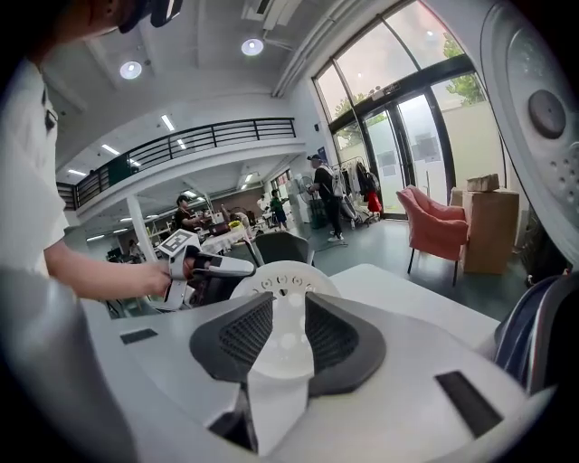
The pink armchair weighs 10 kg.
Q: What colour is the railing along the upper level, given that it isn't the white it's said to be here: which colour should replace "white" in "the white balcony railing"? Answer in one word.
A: Black
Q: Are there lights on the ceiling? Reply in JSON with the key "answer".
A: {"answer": "yes"}
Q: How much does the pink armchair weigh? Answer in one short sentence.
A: The pink armchair weighs 10 kg.
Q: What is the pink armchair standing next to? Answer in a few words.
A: A cardboard box
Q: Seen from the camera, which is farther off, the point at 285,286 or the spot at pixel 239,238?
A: The spot at pixel 239,238.
